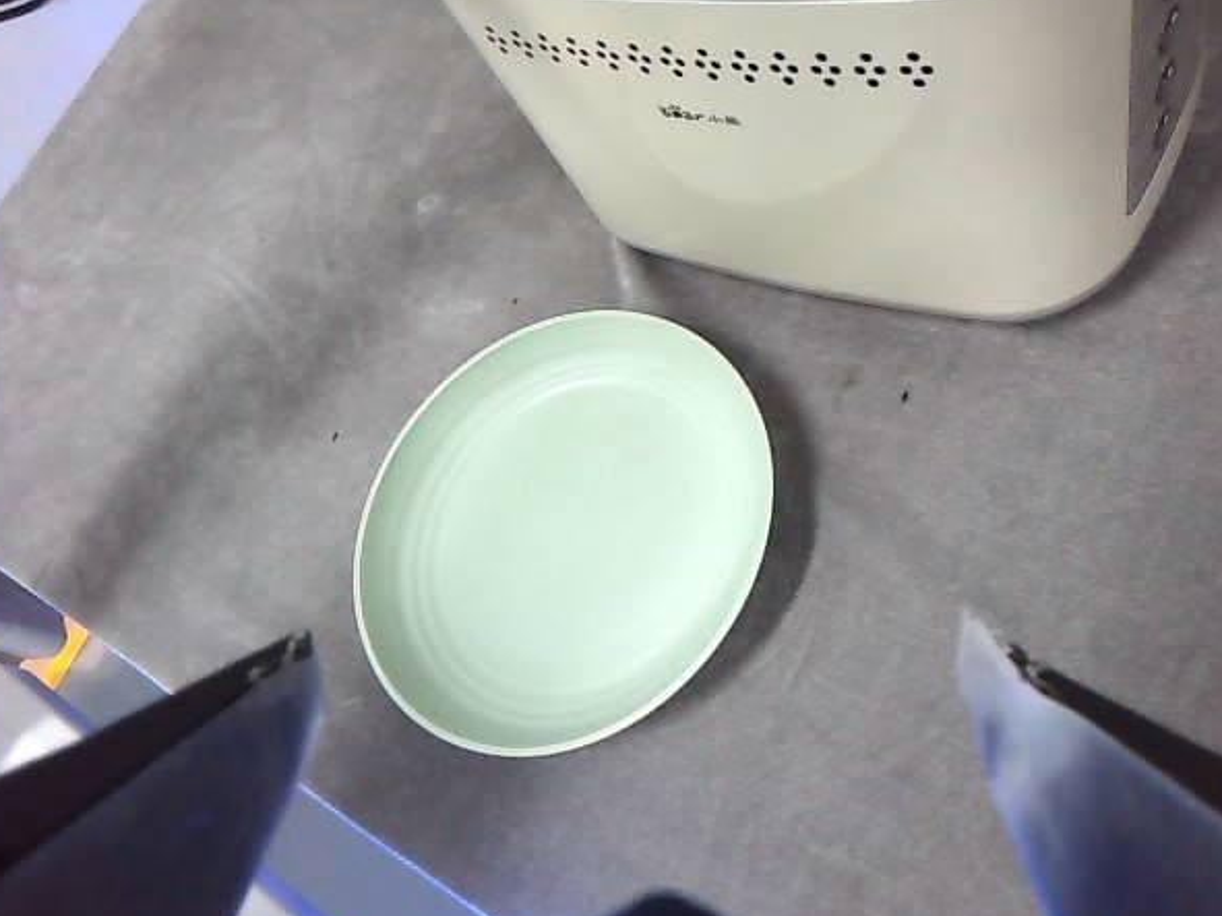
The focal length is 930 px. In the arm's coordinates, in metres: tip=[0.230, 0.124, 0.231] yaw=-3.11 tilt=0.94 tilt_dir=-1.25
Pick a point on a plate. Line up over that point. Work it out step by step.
Plate: pixel (565, 526)
Going straight down, the gripper lands at: (881, 859)
Offset right in the image ≈ -0.120 m
Offset up in the image ≈ 0.140 m
Image right, in the arm's axes = (cos(yaw), sin(yaw)) = (cos(-3.11), sin(-3.11)) = (-1.000, -0.032)
Image up, in the arm's axes = (-sin(yaw), cos(yaw)) = (0.032, -1.000)
Move = offset right × image right + offset up × image up = -0.120 × (-1.000, -0.032) + 0.140 × (0.032, -1.000) = (0.124, -0.136) m
New position = tip + move = (0.230, 0.124) + (0.124, -0.136) = (0.354, -0.012) m
Distance to move = √(0.124² + (-0.136)²) = 0.184 m
Already lined up (within 0.02 m)? 0.184 ≥ 0.02, so no
